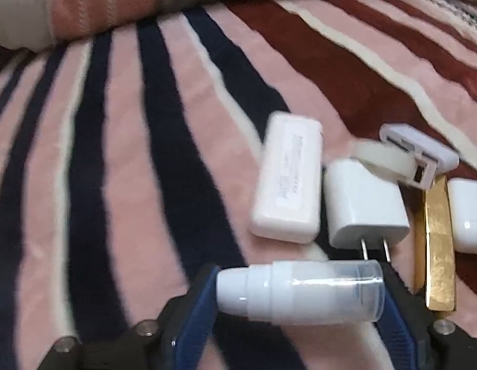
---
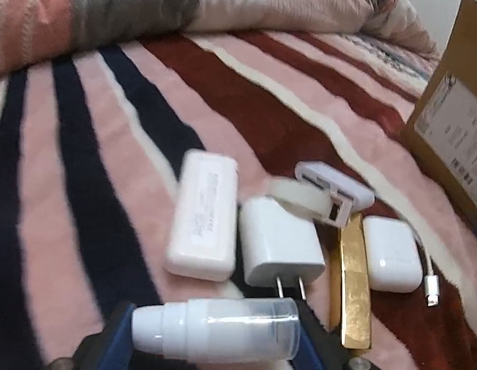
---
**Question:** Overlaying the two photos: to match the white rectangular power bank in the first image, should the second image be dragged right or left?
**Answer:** Right

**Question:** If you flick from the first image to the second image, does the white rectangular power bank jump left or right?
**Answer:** Left

